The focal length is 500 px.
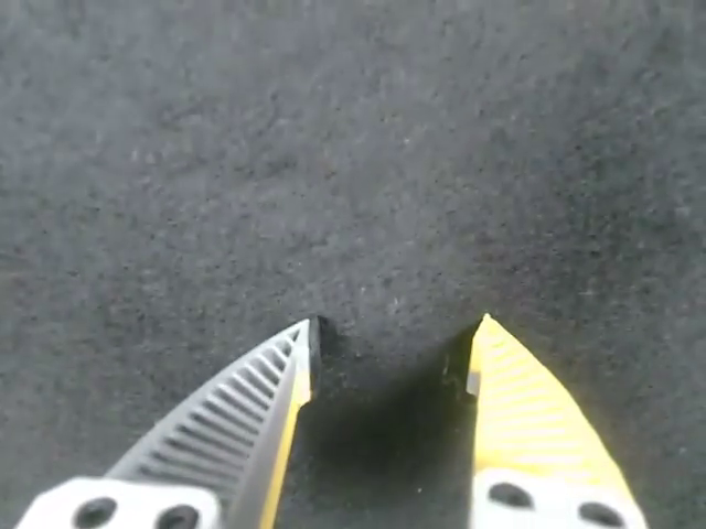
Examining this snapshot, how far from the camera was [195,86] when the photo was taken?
0.331 feet

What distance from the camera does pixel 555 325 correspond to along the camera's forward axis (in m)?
0.12

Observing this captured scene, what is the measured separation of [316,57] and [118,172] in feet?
0.16

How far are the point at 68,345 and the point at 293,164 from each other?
70 mm

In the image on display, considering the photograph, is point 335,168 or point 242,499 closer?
point 242,499

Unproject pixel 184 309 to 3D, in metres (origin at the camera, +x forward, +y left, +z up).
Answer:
(0.117, 0.037, -0.012)

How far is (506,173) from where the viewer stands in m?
0.11

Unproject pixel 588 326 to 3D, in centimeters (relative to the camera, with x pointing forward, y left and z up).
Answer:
(11.9, -5.8, -1.6)

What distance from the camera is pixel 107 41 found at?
0.323 ft

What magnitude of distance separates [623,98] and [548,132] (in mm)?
16

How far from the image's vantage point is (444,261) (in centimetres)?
11.3

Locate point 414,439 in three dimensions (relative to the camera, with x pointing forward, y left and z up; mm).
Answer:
(129, -18, -46)

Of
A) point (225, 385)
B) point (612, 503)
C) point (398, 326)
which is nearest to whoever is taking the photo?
point (612, 503)

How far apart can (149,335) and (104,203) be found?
0.03 m

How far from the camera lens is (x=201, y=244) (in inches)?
4.41

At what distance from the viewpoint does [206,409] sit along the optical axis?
92mm

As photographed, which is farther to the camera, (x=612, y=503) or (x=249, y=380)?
(x=249, y=380)

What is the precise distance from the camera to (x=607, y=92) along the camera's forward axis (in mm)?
103

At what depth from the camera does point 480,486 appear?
0.07m

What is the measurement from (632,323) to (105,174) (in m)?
0.12

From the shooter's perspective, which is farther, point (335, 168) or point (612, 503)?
point (335, 168)

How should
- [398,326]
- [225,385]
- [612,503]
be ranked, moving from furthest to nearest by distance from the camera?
[398,326]
[225,385]
[612,503]

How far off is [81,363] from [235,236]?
2.00 inches
